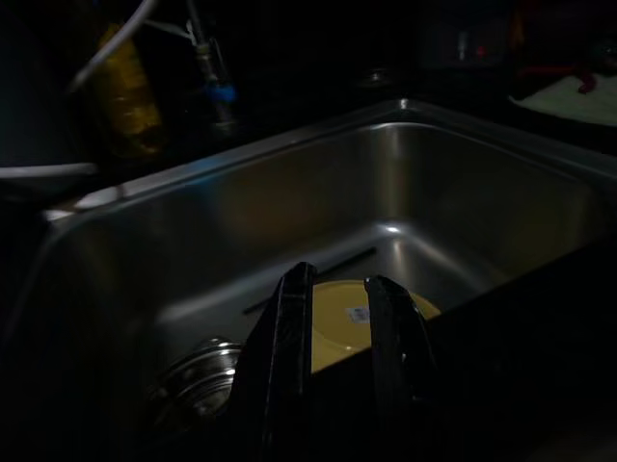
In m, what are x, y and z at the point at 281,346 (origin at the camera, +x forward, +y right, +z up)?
(0.072, -0.005, -0.022)

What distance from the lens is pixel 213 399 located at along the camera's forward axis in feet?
1.342

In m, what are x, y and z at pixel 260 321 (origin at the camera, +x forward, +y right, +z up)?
(0.084, -0.011, -0.020)

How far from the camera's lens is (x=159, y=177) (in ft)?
1.560

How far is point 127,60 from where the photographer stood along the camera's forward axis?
0.458m

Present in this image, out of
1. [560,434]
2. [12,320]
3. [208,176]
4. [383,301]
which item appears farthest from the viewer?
[208,176]

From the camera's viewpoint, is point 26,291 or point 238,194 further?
point 238,194

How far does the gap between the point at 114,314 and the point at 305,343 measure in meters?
0.458

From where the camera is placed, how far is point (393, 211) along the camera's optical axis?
576 millimetres

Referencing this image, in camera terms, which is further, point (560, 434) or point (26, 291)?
point (26, 291)

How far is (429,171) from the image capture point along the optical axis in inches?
20.44

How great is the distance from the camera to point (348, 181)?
0.553m

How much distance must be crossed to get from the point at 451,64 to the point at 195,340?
0.547 metres

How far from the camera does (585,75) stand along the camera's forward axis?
1.426ft

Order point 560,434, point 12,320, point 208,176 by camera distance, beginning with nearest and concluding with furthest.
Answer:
1. point 560,434
2. point 12,320
3. point 208,176

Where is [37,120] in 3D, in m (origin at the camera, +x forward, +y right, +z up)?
(0.407, -0.286, 0.112)

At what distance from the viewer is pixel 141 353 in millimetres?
475

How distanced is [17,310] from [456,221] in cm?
47.8

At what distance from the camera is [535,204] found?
388 mm

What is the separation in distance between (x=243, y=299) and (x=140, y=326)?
13.5 centimetres

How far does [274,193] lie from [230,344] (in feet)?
0.658

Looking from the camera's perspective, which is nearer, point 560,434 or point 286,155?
point 560,434

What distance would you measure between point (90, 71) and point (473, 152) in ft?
1.457
